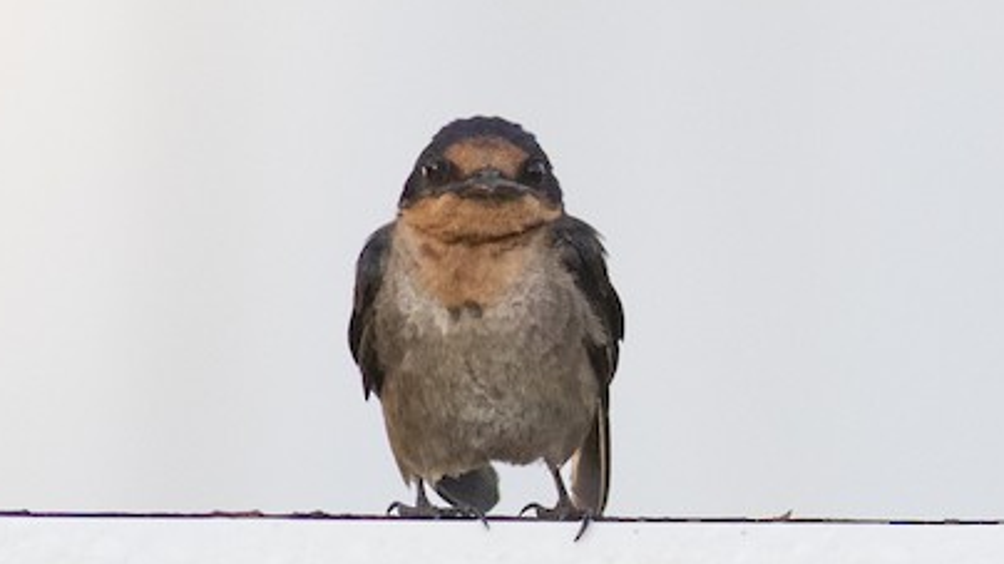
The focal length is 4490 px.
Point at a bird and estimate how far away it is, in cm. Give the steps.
Location: (488, 329)
Endpoints: (465, 118), (490, 513)
Span in pixels = sqrt((490 - 465)**2 + (513 - 118)**2) = 396 px
Real span ~ 9.8 cm
Distance from the camera = focal length * real span / span in pixels = 4490 * 9.8 / 396 = 111.1 cm
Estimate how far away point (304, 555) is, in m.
0.691
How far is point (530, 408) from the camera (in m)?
1.131
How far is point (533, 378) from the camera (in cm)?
112.8
